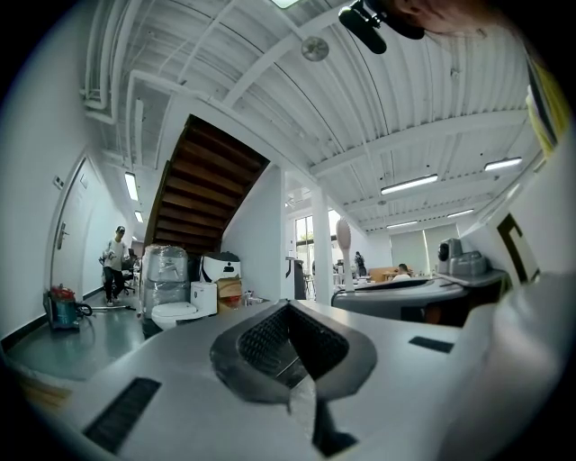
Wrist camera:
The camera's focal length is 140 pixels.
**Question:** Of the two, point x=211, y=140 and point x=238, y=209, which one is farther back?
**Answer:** Point x=238, y=209.

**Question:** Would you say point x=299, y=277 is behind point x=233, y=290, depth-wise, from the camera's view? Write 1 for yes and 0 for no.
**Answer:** 1

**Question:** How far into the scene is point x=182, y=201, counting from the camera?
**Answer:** 1.80m.

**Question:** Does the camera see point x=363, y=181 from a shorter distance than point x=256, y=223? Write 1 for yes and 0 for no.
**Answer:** 0

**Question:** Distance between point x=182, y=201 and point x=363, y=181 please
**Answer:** 3.44m.

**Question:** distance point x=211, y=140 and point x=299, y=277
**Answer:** 2.41m.

